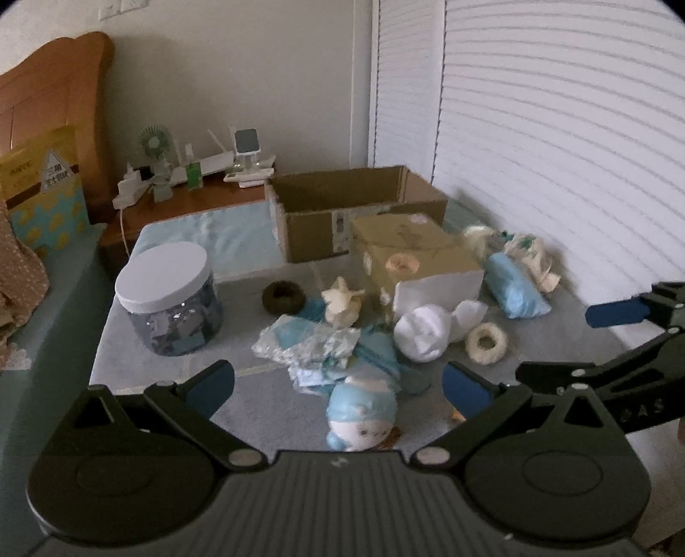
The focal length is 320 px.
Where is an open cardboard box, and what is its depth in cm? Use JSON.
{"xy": [355, 210], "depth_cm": 37.0}
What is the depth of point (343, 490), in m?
0.050
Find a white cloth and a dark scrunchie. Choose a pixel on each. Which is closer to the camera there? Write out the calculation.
White cloth: at (422, 330), depth ≈ 25.7 cm
Dark scrunchie: at (283, 296), depth ≈ 33.5 cm
Comparison: 25.7 < 33.5
Answer: white cloth
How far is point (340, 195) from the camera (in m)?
0.491
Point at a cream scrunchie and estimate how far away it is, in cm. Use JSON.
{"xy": [486, 343], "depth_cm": 28.3}
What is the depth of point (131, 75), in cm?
67.1
